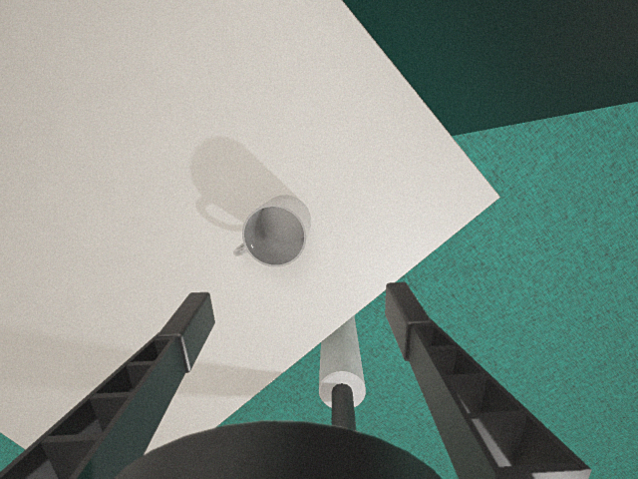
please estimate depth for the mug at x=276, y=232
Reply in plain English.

The distance from the camera to the mug at x=276, y=232 is 19.6 inches.

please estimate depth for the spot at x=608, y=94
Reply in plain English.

The distance from the camera to the spot at x=608, y=94 is 17.4 inches.

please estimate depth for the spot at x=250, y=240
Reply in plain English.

The distance from the camera to the spot at x=250, y=240 is 16.6 inches.

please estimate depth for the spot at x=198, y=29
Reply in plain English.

The distance from the camera to the spot at x=198, y=29 is 16.8 inches.

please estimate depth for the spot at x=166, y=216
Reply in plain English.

The distance from the camera to the spot at x=166, y=216 is 19.8 inches.

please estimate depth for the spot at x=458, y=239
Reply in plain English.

The distance from the camera to the spot at x=458, y=239 is 54.6 inches.

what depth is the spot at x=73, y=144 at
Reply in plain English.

From the viewpoint of this photo, the spot at x=73, y=144 is 18.8 inches away.

